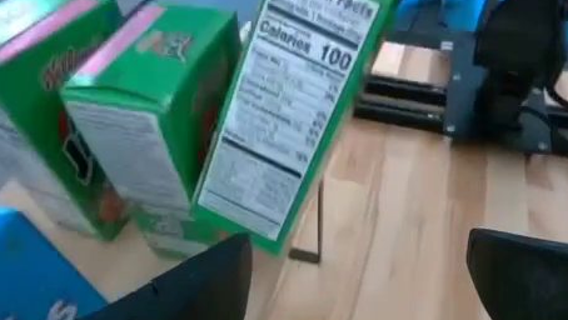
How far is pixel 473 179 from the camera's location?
1.482 feet

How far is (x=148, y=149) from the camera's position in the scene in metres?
0.164

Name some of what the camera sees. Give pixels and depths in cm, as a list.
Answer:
- held box (292, 100): 14.8 cm

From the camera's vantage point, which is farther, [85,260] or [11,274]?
[85,260]

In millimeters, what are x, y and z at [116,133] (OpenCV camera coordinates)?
(-64, -10, 164)

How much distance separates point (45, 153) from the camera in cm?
19.8

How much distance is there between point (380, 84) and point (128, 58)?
0.440 m

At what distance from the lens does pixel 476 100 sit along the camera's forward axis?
490 millimetres

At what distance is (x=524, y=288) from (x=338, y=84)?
0.087m

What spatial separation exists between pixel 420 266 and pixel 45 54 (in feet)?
1.128

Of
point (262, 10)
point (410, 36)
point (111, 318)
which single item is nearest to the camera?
point (111, 318)

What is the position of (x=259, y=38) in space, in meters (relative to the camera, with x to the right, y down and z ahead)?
(-0.008, -0.043, 0.147)

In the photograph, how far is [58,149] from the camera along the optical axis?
0.660 ft

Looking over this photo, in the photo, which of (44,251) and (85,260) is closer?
(44,251)

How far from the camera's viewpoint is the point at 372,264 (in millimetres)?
390

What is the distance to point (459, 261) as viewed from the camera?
383 mm

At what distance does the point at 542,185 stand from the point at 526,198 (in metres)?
0.031

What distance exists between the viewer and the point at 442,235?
1.327 ft
